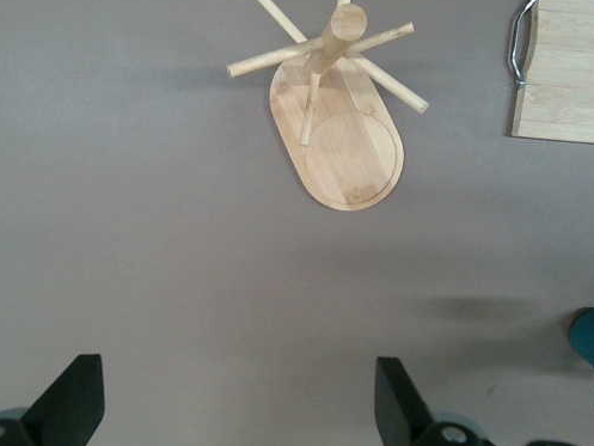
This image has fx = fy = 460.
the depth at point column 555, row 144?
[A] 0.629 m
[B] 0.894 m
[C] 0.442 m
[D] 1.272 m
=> A
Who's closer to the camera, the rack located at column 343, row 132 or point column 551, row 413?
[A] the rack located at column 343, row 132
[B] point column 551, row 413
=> A
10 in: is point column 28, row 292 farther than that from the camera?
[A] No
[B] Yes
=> B
